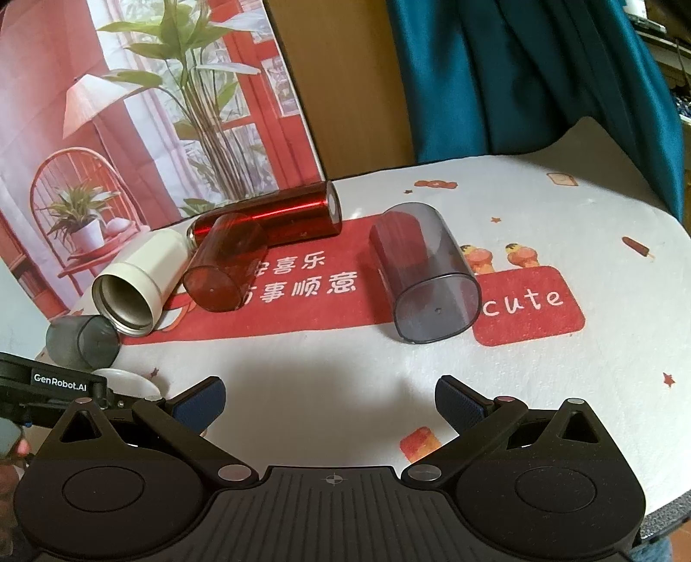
Relative to the camera, the point at (336, 426) sits at a depth of 20 cm.
Relative to the camera, the point at (536, 230) sits at a depth of 28 cm.
Relative to the camera, the poster at (130, 108) sits at a depth of 55 cm.
Relative to the camera, the point at (204, 142) sits at a depth of 65 cm.
Relative to the camera, the point at (245, 447) sits at a depth of 20 cm.
Relative to the camera, the point at (420, 305) sits at a depth of 20 cm.
The distance from the camera to the point at (514, 252) is 26 cm.
The vector from the poster at (130, 108) to the point at (245, 447) has a length of 78 cm.
